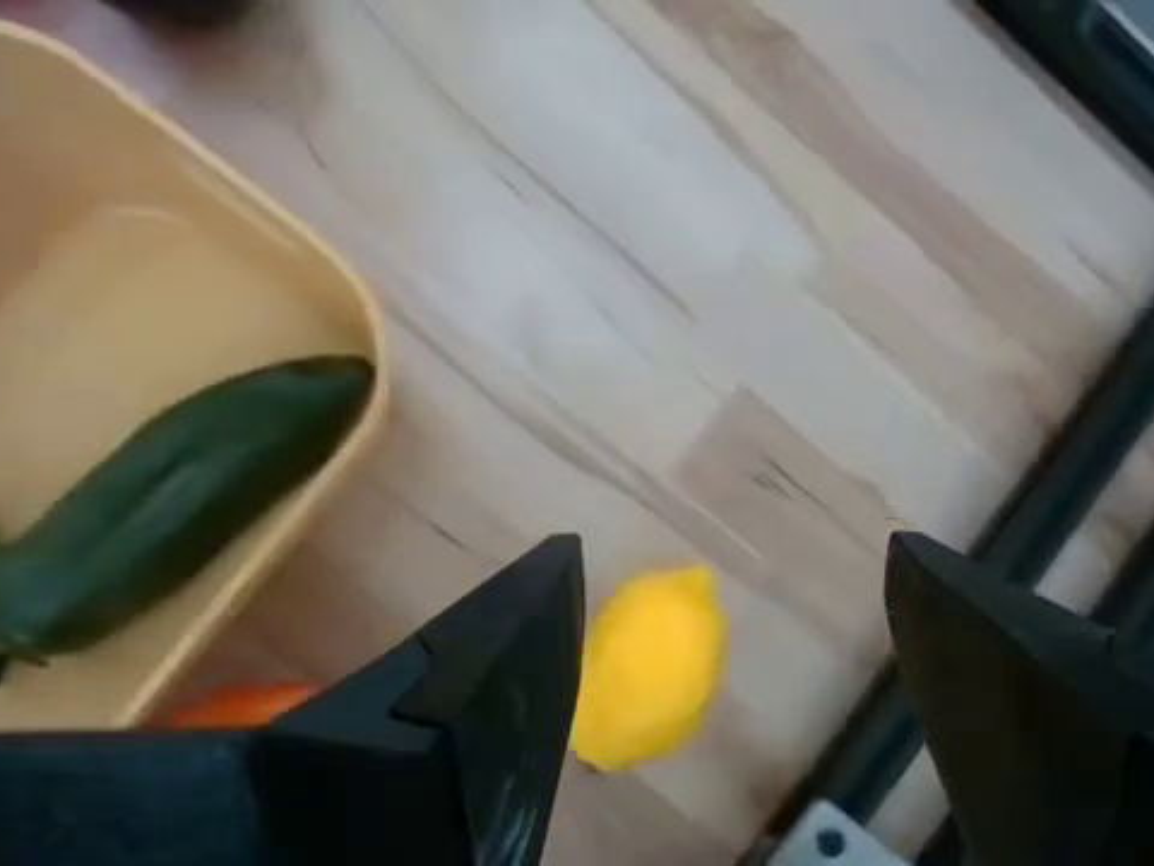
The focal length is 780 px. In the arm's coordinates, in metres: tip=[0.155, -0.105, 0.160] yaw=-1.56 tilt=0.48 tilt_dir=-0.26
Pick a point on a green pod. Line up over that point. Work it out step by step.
Green pod: pixel (191, 479)
Spot straight below the gripper: (628, 538)
Offset right in the picture ≈ -0.133 m
Offset up in the picture ≈ 0.017 m
Picture right, in the arm's axes = (cos(yaw), sin(yaw)) = (cos(-1.56), sin(-1.56)) = (0.011, -1.000)
Picture up, in the arm's axes = (-sin(yaw), cos(yaw)) = (1.000, 0.011)
Move = offset right × picture right + offset up × picture up = -0.133 × (0.011, -1.000) + 0.017 × (1.000, 0.011) = (0.016, 0.133) m
New position = tip + move = (0.155, -0.105) + (0.016, 0.133) = (0.171, 0.028) m
Length of the move = √(0.016² + 0.133²) = 0.134 m
Already lined up (within 0.02 m)? 0.134 ≥ 0.02, so no
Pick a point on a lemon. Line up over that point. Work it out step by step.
Lemon: pixel (650, 674)
Spot straight below the gripper: (628, 538)
Offset right in the picture ≈ 0.004 m
Offset up in the picture ≈ -0.039 m
Picture right, in the arm's axes = (cos(yaw), sin(yaw)) = (cos(-1.56), sin(-1.56)) = (0.011, -1.000)
Picture up, in the arm's axes = (-sin(yaw), cos(yaw)) = (1.000, 0.011)
Move = offset right × picture right + offset up × picture up = 0.004 × (0.011, -1.000) + (-0.039) × (1.000, 0.011) = (-0.039, -0.004) m
New position = tip + move = (0.155, -0.105) + (-0.039, -0.004) = (0.116, -0.109) m
Length of the move = √((-0.039)² + (-0.004)²) = 0.039 m
Already lined up (within 0.02 m)? 0.039 ≥ 0.02, so no
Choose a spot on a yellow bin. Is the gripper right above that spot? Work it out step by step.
Yellow bin: pixel (106, 277)
Spot straight below the gripper: (628, 538)
Offset right in the picture ≈ -0.172 m
Offset up in the picture ≈ 0.084 m
Picture right, in the arm's axes = (cos(yaw), sin(yaw)) = (cos(-1.56), sin(-1.56)) = (0.011, -1.000)
Picture up, in the arm's axes = (-sin(yaw), cos(yaw)) = (1.000, 0.011)
Move = offset right × picture right + offset up × picture up = -0.172 × (0.011, -1.000) + 0.084 × (1.000, 0.011) = (0.082, 0.173) m
New position = tip + move = (0.155, -0.105) + (0.082, 0.173) = (0.237, 0.068) m
Length of the move = √(0.082² + 0.173²) = 0.191 m
Lined up (within 0.02 m)? 0.191 ≥ 0.02, so no
